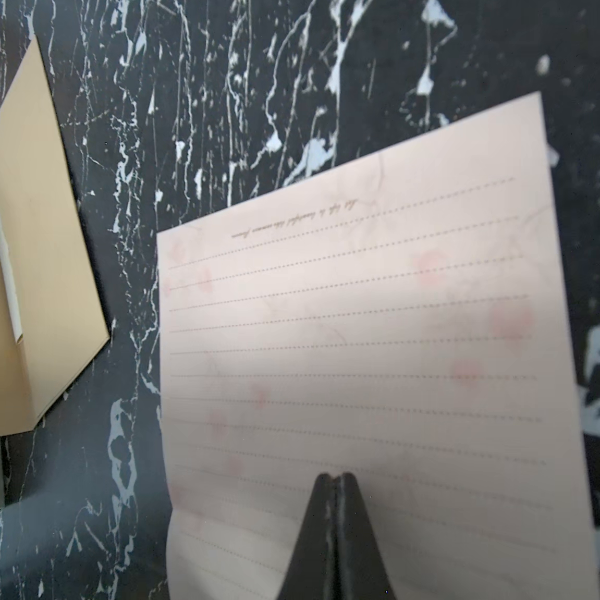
The gap between the jaw tips and the pink lined letter paper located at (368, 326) is about 0.043 metres.
